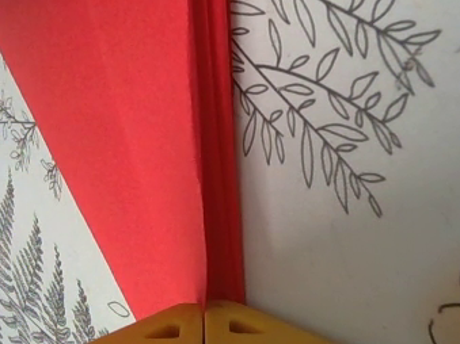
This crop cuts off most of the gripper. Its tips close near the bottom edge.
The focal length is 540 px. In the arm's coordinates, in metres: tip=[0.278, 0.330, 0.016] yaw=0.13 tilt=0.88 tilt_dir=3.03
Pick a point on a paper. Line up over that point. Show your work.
Paper: pixel (120, 81)
Going straight down, the gripper lands at: (221, 320)
Error right in the picture ≈ -0.025 m
Error up in the picture ≈ 0.041 m
Picture right, in the arm's axes = (cos(yaw), sin(yaw)) = (cos(0.13), sin(0.13)) = (0.992, 0.130)
Picture up, in the arm's axes = (-sin(yaw), cos(yaw)) = (-0.130, 0.992)
Move = error right × picture right + error up × picture up = -0.025 × (0.992, 0.130) + 0.041 × (-0.130, 0.992) = (-0.030, 0.037) m
Goal = tip + move = (0.278, 0.330) + (-0.030, 0.037) = (0.248, 0.367) m
Distance to move = √((-0.030)² + 0.037²) = 0.048 m
Lined up already (within 0.02 m)? 0.048 ≥ 0.02, so no
